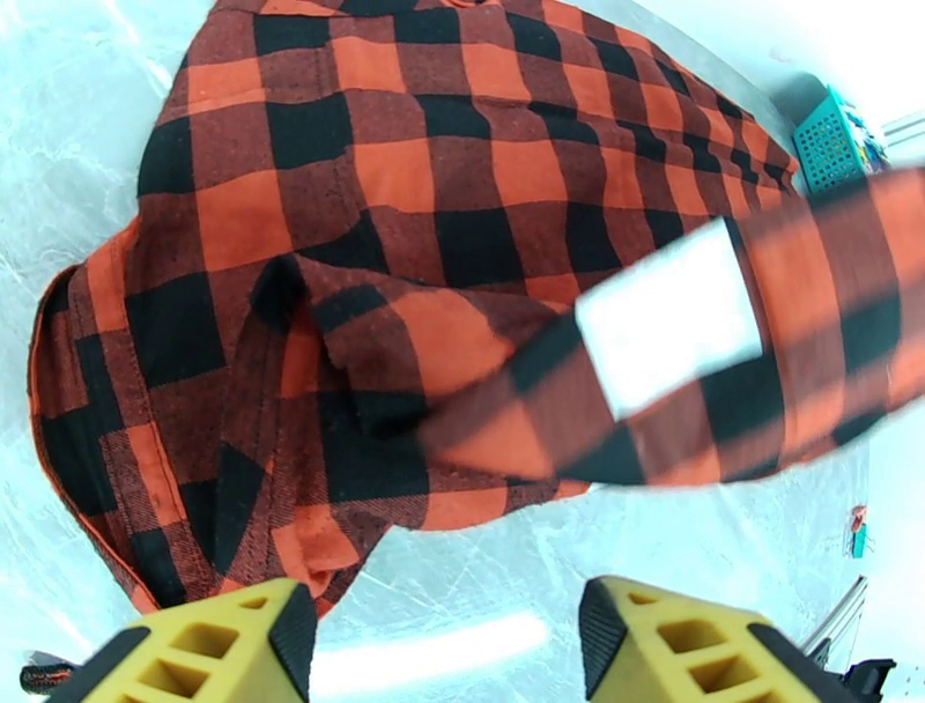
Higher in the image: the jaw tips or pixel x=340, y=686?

the jaw tips

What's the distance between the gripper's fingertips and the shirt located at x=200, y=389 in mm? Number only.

127

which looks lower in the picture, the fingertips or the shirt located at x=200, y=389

the fingertips

